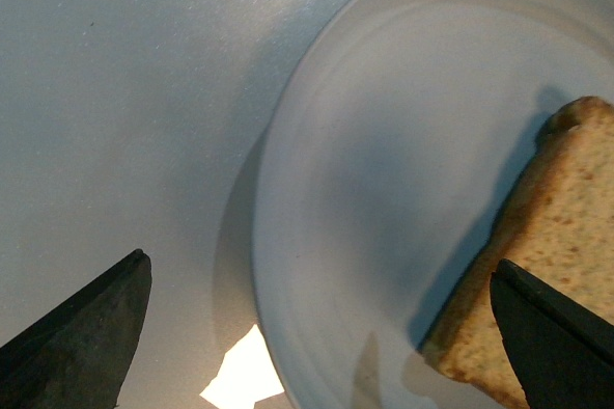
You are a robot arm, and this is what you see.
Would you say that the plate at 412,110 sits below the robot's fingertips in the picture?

No.

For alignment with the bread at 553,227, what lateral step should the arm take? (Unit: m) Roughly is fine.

From here, 0.08 meters right.

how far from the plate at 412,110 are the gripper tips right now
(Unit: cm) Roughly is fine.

8 centimeters.

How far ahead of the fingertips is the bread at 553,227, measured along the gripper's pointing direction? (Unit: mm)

Close to 35 millimeters.

